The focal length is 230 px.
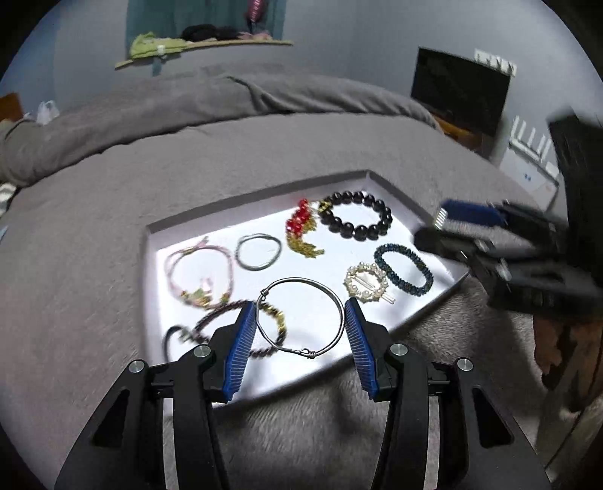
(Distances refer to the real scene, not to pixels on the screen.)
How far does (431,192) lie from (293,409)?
1.200ft

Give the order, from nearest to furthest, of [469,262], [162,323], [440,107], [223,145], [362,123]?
[469,262]
[162,323]
[223,145]
[362,123]
[440,107]

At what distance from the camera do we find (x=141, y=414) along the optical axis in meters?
0.04

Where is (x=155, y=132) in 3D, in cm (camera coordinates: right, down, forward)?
(-39.3, -31.3, 47.6)

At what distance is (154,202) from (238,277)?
0.20 m

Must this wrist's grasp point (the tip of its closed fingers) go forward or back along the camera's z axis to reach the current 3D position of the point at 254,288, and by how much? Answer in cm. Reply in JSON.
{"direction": "forward", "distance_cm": 7.1}

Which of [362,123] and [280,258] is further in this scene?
[362,123]

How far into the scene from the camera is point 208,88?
1.701 feet

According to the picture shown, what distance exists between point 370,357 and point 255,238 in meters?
0.19

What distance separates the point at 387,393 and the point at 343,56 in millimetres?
2763

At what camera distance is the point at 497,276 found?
0.258ft

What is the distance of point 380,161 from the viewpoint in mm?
402

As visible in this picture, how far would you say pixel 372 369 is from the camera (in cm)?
7.1

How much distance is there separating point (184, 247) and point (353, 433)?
0.769ft

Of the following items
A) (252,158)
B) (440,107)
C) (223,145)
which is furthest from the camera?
(440,107)

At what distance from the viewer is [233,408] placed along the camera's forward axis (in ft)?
0.40

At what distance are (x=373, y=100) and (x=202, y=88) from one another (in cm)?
56.4

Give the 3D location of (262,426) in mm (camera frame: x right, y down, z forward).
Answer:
(-26, 119, 120)

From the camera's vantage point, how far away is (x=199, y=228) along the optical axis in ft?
0.78

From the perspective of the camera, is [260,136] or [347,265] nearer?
[347,265]

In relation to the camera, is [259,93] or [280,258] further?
[259,93]

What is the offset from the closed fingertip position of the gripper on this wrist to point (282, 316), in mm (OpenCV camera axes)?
(-15, 20, 52)

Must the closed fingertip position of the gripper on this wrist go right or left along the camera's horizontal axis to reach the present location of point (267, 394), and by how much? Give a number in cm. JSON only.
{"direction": "left", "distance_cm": 2.0}

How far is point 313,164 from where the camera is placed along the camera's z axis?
371 millimetres

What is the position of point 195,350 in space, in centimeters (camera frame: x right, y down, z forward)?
(-4.0, 3.9, 7.6)

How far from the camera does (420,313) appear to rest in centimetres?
16.0

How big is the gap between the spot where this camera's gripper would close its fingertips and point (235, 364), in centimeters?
5.9
